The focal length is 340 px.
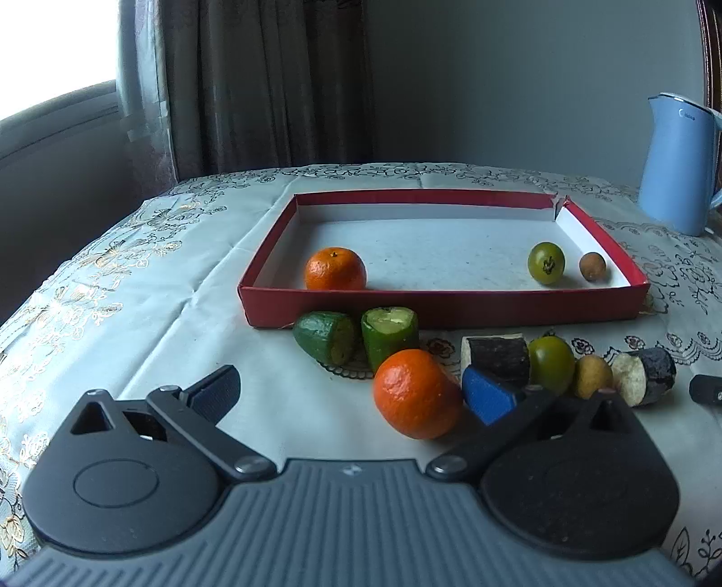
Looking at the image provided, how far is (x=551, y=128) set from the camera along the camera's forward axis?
2.942 feet

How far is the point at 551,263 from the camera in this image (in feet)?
0.76

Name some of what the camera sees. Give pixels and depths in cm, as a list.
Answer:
- small yellow fruit (591, 375): 14.5 cm
- small brown fruit (591, 266): 24.0 cm
- red tray (445, 307): 20.2 cm
- green tomato (546, 263): 23.5 cm

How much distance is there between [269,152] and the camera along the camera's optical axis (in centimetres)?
83.5

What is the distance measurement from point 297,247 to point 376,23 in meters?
1.17

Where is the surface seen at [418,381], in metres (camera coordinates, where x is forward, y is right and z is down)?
(0.138, 0.028, 0.040)

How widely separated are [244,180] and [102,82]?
53.2 centimetres

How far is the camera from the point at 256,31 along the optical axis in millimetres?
654

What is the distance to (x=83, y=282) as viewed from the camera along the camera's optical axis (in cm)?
30.1

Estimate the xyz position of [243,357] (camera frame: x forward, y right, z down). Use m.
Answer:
(0.206, -0.070, 0.045)

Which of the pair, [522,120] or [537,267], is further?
[522,120]

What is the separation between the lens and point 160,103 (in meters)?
0.56

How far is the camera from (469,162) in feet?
3.66

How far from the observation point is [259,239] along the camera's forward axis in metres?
0.35

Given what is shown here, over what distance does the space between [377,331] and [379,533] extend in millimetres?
135

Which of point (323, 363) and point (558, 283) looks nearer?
point (323, 363)

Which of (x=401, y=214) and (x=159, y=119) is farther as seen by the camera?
(x=159, y=119)

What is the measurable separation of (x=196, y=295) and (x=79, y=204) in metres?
0.65
